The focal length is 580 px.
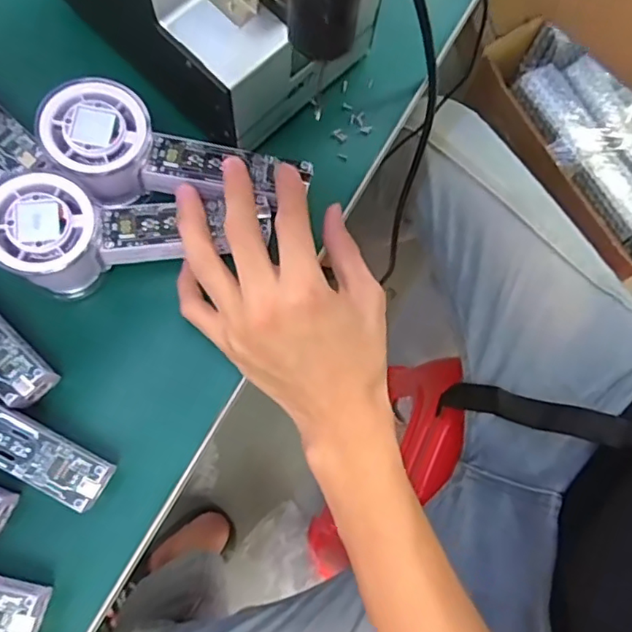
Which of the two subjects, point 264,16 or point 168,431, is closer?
point 264,16

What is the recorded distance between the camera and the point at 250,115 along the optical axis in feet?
1.150

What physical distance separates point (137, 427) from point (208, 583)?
460 mm

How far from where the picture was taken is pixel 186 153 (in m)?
0.332

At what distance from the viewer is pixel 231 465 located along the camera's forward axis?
3.476 feet

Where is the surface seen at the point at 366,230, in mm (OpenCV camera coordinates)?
(75, -126, 860)

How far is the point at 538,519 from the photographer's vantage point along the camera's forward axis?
0.446 metres

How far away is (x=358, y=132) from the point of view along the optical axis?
1.258ft

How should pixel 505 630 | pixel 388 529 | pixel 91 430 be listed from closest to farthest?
pixel 388 529, pixel 91 430, pixel 505 630

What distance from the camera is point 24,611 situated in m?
0.278

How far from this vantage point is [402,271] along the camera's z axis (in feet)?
3.702

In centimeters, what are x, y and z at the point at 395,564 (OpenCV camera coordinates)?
(4.1, 12.6, 29.6)

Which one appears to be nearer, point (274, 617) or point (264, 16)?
point (264, 16)

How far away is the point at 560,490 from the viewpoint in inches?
17.35

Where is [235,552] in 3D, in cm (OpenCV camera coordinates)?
(-14.0, 41.1, 101.1)

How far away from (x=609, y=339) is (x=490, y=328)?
0.336 ft

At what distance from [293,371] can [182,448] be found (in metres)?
0.099

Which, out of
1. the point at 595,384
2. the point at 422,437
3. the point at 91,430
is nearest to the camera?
the point at 91,430

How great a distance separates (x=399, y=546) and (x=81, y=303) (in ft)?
0.751

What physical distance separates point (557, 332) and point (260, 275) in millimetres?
339

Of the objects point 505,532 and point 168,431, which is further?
point 505,532

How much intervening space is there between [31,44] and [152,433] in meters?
0.277

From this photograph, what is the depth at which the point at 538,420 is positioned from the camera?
472mm
